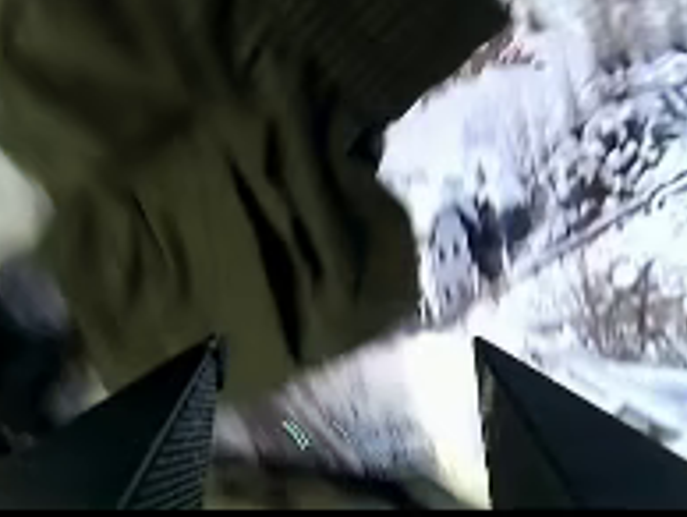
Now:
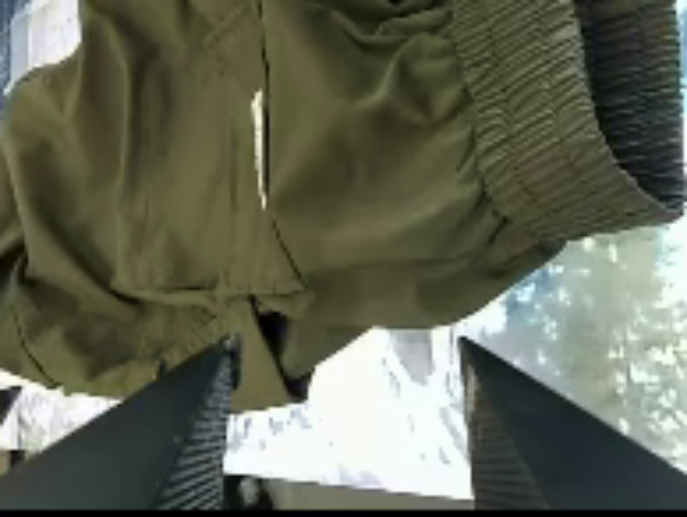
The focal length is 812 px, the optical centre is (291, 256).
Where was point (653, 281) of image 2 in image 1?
out of view
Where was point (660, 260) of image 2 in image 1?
out of view
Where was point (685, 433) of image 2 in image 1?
out of view
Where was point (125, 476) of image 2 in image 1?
on the gripper
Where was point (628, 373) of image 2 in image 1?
out of view
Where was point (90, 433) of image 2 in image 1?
on the gripper
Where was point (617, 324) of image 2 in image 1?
out of view
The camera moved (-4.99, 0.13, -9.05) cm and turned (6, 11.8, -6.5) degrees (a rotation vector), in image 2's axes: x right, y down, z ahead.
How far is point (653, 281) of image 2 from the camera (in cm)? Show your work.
Same point in image 1: out of view, so can't triangulate
Estimated depth ≈ 29.2 cm
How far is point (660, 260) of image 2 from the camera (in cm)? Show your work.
Same point in image 1: out of view, so can't triangulate
Estimated depth ≈ 29.1 cm
